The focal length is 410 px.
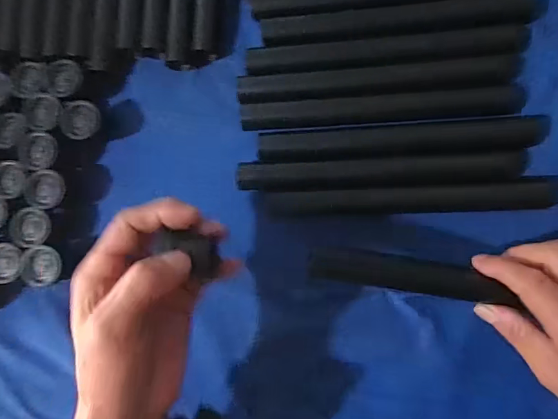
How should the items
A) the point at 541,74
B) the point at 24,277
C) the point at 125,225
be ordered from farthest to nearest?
1. the point at 24,277
2. the point at 541,74
3. the point at 125,225

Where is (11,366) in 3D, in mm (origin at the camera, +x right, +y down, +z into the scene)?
(-260, 153, 411)

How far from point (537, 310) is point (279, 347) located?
7.81 inches

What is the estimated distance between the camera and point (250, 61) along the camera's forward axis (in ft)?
1.207

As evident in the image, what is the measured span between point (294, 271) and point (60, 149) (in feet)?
0.785

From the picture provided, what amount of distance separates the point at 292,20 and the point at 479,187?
0.729 feet

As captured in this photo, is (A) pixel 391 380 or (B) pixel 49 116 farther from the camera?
(B) pixel 49 116

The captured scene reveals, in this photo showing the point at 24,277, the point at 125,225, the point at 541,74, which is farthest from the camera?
the point at 24,277

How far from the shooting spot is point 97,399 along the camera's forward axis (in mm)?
230

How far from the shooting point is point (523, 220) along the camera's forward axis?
1.095 ft

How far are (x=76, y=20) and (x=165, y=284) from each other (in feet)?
1.009

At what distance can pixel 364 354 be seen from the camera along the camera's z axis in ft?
1.139

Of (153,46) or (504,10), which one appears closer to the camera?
(504,10)

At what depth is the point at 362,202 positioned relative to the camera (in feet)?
1.209

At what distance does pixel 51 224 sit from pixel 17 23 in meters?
0.209

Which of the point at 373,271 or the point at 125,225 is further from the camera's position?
the point at 373,271

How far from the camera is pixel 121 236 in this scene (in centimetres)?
25.6

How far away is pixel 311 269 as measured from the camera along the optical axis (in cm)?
36.3

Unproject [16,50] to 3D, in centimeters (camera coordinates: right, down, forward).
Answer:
(-25.3, -15.4, 40.6)

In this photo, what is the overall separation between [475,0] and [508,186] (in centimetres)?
16.3

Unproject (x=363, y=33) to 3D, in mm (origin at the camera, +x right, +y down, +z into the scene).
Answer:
(78, -161, 374)

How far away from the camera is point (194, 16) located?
383 millimetres

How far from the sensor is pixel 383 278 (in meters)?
0.349
